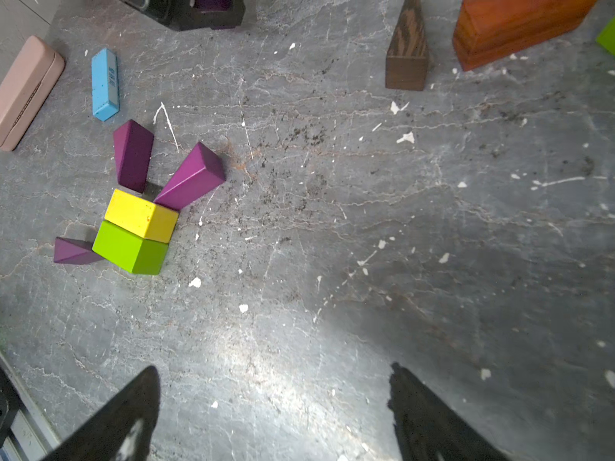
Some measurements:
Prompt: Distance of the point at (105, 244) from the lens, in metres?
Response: 0.216 m

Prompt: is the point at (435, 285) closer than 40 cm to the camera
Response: yes

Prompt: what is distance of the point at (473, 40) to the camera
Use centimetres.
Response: 16.6 cm

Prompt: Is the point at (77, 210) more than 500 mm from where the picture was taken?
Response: no

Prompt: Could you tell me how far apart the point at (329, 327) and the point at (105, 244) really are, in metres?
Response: 0.207 m

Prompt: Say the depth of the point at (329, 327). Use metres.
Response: 0.182 m

